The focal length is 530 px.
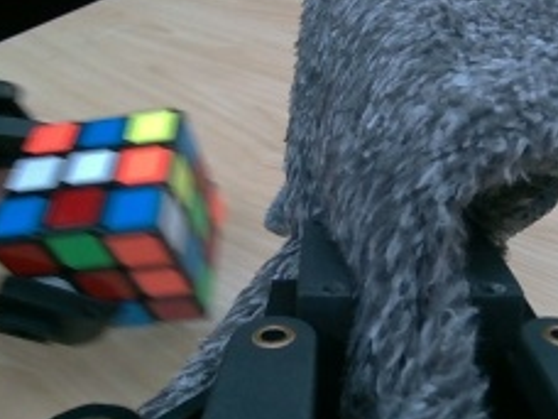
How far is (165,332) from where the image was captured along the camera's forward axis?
25.4 centimetres

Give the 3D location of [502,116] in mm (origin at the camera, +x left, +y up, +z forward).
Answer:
(-31, 13, 71)

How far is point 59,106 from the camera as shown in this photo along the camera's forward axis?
0.423m

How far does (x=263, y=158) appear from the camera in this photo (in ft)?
1.128

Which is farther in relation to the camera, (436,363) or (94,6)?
(94,6)

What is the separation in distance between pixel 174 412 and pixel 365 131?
4.9 centimetres

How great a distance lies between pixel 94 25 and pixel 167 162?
399 mm

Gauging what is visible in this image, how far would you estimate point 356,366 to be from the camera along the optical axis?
75 mm

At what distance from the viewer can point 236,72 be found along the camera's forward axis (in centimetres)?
43.1

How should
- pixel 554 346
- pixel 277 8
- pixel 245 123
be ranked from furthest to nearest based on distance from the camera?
pixel 277 8, pixel 245 123, pixel 554 346

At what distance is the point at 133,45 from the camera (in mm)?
488

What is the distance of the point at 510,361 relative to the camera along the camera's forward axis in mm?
71

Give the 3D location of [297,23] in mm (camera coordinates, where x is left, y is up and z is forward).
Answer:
(-18, 167, 481)

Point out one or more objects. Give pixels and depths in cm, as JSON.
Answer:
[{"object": "cube", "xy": [108, 214], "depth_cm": 17.4}, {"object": "grey fuzzy cloth", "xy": [488, 135], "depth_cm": 7.1}]

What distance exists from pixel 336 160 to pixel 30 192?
133 millimetres

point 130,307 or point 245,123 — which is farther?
point 245,123

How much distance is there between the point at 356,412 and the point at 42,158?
161mm

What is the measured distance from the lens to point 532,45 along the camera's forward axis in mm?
80
